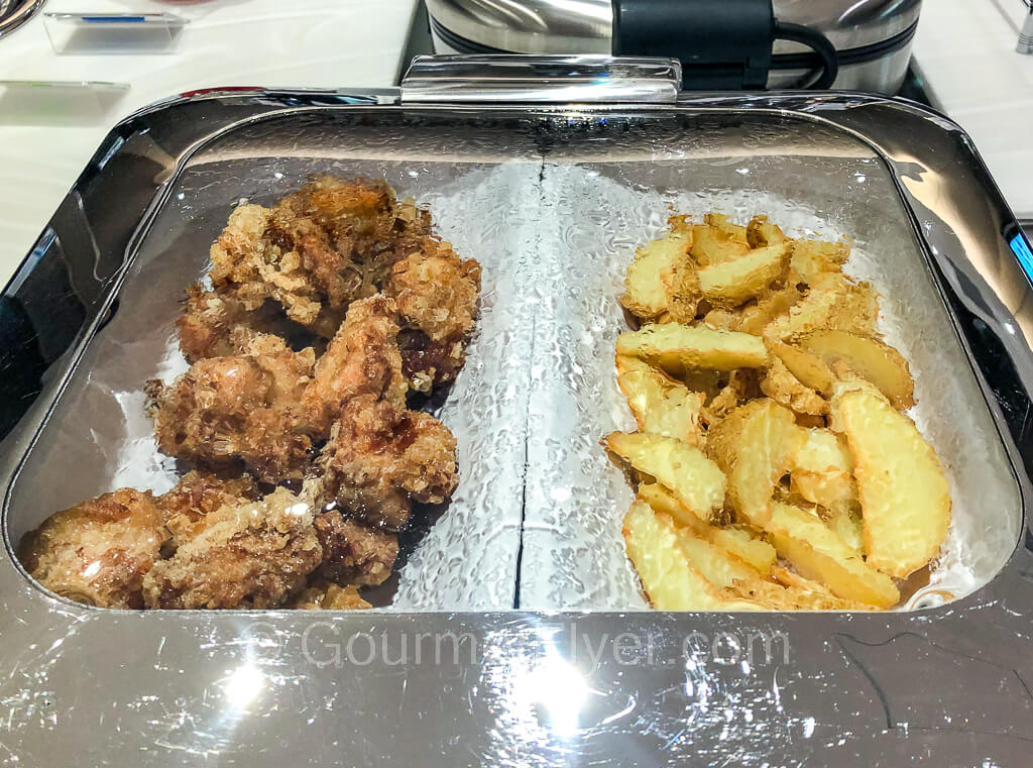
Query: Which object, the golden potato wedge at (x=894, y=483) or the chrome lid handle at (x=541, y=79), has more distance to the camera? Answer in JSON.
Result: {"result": "chrome lid handle"}
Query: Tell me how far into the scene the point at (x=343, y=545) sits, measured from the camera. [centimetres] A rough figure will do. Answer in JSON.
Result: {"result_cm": 40}
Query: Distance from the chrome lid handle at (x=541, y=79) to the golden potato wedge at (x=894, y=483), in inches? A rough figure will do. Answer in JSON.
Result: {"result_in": 10}
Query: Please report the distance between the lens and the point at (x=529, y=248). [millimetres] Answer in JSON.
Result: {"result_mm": 514}
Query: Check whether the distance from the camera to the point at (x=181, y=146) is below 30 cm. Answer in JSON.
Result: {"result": false}
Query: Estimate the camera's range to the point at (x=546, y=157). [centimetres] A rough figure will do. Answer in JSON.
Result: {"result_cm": 54}
